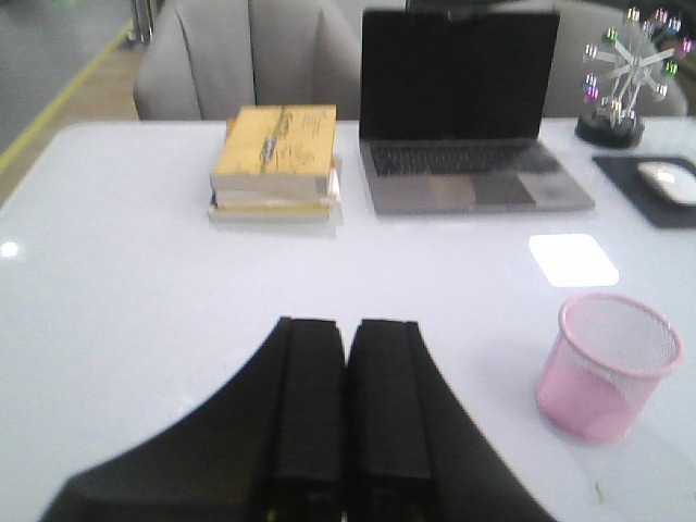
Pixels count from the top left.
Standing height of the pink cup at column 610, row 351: 10 cm.
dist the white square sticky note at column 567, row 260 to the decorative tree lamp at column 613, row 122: 38 cm.
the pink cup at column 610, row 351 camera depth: 46 cm.
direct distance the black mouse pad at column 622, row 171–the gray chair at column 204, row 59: 80 cm.
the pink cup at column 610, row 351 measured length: 12 cm.
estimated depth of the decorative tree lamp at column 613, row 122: 89 cm.
